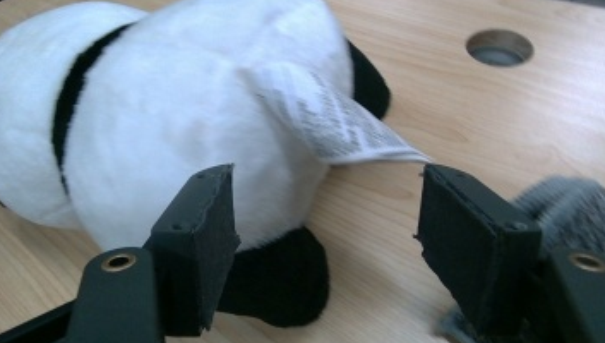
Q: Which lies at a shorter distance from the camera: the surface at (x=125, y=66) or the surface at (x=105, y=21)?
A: the surface at (x=125, y=66)
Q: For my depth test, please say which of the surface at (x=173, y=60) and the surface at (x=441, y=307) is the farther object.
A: the surface at (x=441, y=307)
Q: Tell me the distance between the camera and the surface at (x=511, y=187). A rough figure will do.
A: 22 cm
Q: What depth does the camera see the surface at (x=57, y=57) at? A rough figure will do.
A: 18 cm
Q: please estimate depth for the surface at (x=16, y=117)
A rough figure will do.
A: 18 cm
